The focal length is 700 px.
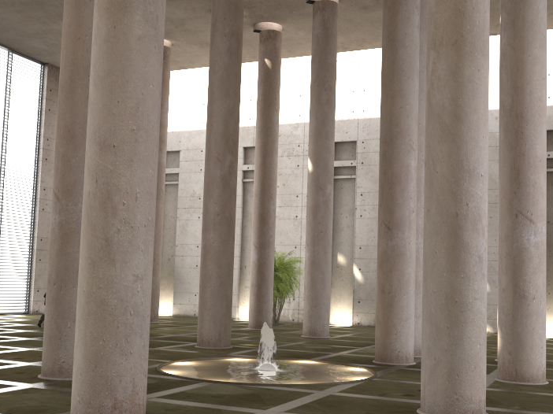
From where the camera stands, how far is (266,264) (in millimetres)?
23448

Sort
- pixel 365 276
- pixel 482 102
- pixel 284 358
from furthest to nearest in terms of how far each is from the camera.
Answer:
pixel 365 276 > pixel 284 358 > pixel 482 102

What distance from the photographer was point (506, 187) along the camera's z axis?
12.1m

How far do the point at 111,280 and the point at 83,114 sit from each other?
14.4ft

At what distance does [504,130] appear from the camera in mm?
12253

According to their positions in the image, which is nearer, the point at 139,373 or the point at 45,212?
the point at 139,373

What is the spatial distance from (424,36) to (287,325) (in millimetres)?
13295

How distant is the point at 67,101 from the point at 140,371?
5.21 metres

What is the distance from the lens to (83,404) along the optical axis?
7356 mm

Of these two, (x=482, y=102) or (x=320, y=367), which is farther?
(x=320, y=367)

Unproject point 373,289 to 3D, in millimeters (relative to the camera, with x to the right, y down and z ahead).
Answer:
(3777, 3196, 26924)

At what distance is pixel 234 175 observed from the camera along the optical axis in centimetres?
1683

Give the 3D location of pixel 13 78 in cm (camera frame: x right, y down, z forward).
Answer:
(-1044, -511, 2831)

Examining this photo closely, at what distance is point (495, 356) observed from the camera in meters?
16.2

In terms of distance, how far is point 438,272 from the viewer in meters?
8.50

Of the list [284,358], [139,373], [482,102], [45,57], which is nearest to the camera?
[139,373]

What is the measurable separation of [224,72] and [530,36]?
24.3ft

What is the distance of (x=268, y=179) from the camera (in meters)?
23.7

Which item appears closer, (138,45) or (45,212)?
(138,45)

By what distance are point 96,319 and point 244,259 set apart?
22.3 m

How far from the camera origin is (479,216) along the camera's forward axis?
852 centimetres

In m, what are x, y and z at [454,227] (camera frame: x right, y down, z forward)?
(2.17, 0.25, 8.46)

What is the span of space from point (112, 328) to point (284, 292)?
1903 cm
